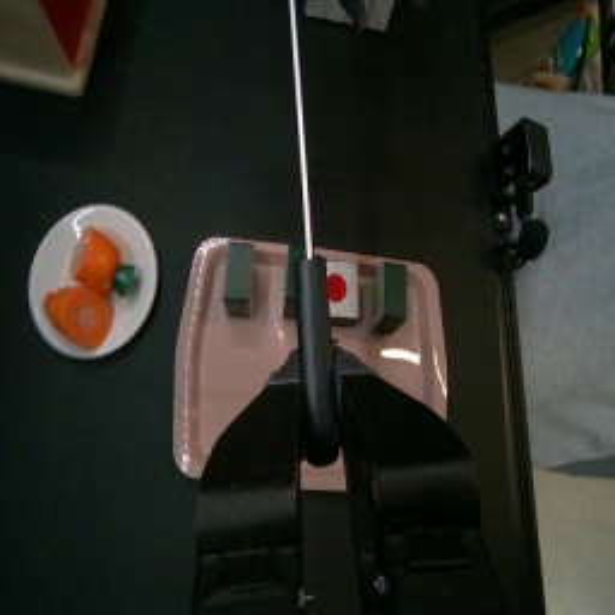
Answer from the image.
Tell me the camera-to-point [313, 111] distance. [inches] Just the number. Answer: 14.1
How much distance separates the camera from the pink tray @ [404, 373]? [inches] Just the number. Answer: 12.4
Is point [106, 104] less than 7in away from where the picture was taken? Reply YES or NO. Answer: NO.
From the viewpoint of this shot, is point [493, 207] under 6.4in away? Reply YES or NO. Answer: NO.
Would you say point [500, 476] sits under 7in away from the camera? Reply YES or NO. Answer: NO.
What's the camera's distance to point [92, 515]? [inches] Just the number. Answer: 10.8
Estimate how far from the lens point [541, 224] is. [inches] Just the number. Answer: 12.8
